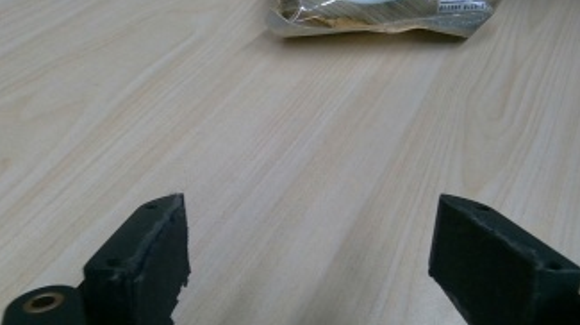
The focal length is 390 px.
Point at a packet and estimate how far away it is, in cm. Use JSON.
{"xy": [322, 8], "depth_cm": 20.2}
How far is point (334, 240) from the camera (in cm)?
15.0
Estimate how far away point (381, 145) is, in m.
0.179
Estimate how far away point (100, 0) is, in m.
0.219
